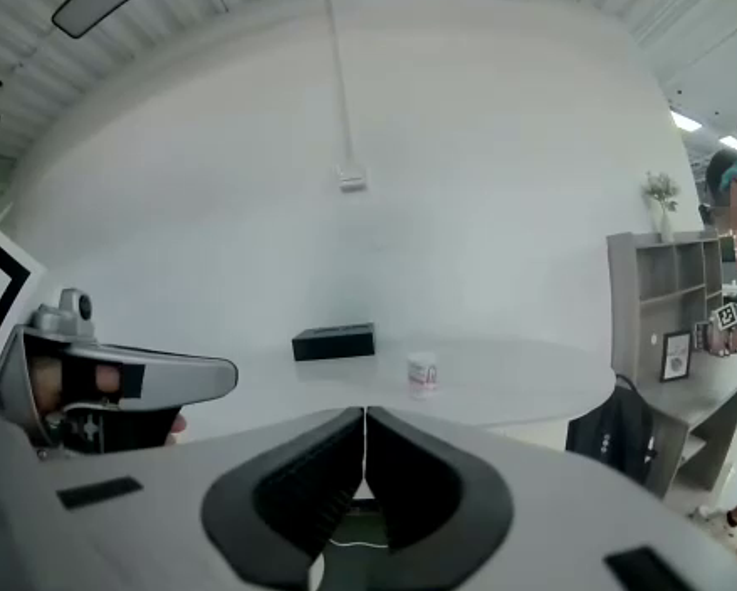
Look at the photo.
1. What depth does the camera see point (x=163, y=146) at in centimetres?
Around 85.5 centimeters
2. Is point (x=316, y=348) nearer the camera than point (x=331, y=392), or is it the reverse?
Point (x=331, y=392)
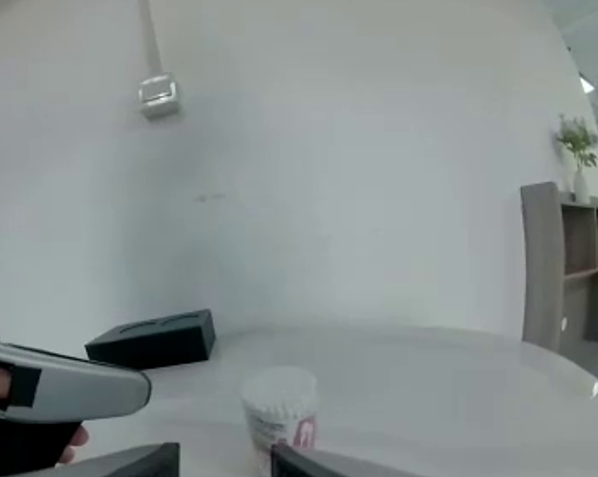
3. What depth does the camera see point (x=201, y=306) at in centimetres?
Around 53.3 centimeters
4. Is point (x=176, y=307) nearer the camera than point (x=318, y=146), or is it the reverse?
Point (x=176, y=307)
